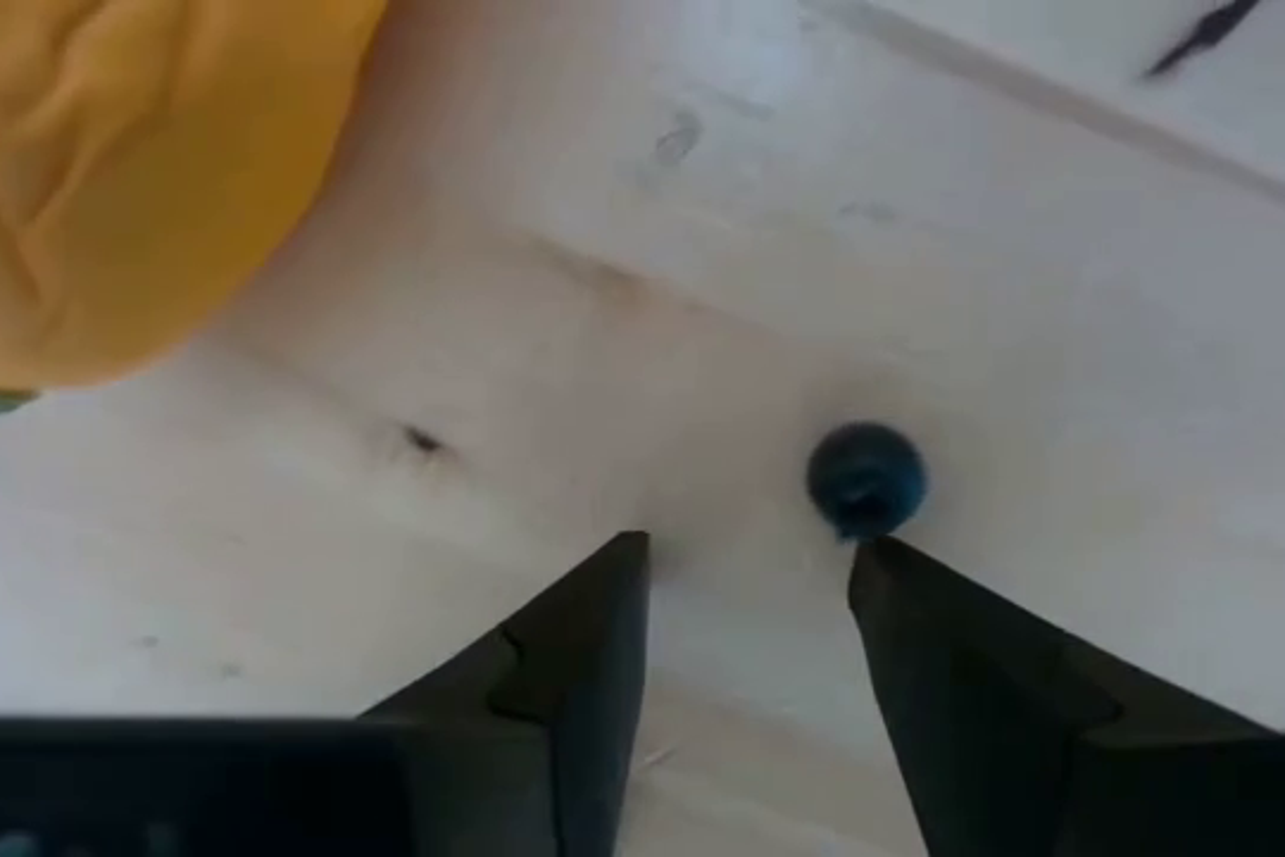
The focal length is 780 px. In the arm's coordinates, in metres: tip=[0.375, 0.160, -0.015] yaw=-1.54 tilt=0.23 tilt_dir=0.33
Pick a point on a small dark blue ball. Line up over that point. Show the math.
Small dark blue ball: at (864, 477)
Going straight down, the gripper lands at: (759, 563)
Error right in the image ≈ 0.012 m
Error up in the image ≈ 0.014 m
Image right, in the arm's axes = (cos(yaw), sin(yaw)) = (cos(-1.54), sin(-1.54)) = (0.031, -1.000)
Image up, in the arm's axes = (-sin(yaw), cos(yaw)) = (1.000, 0.031)
Move = error right × image right + error up × image up = 0.012 × (0.031, -1.000) + 0.014 × (1.000, 0.031) = (0.014, -0.012) m
Goal = tip + move = (0.375, 0.160) + (0.014, -0.012) = (0.389, 0.148) m
Length of the move = √(0.014² + (-0.012)²) = 0.018 m
Already lined up (within 0.02 m)? 0.018 < 0.02, so yes
